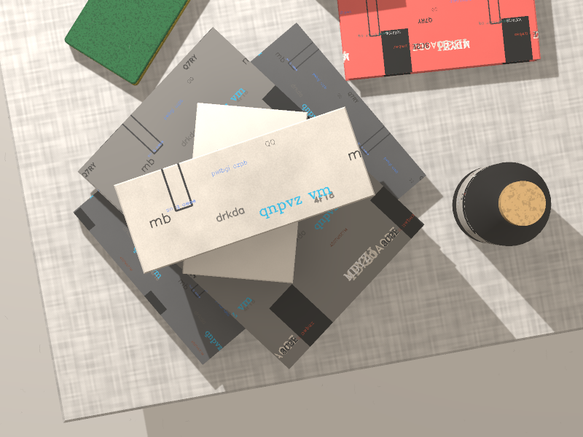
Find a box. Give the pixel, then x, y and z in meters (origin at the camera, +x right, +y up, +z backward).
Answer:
[244,190], at (-0.030, 0.018, -1.344)

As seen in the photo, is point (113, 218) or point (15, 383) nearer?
point (113, 218)

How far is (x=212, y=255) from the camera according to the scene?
5.119 feet

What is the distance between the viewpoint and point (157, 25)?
162.4 cm

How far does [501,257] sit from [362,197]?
33.1 centimetres

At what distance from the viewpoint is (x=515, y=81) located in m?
1.65

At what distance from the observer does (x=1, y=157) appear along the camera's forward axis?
2.25m

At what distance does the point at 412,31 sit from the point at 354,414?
28.39 inches

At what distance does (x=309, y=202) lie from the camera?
1344 millimetres

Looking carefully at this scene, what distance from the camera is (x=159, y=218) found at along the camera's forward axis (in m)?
1.34

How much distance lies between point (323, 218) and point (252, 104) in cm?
10.1

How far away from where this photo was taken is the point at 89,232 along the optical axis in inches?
64.97

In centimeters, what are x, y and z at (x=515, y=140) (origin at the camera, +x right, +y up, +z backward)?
(17.4, 6.1, -165.0)

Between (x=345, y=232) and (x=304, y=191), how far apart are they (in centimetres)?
26.5

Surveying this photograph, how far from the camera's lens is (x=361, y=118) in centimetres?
162.5

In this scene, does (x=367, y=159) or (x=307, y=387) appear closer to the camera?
(x=367, y=159)

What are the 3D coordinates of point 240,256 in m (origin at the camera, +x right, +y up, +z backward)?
(-0.037, -0.028, -1.560)
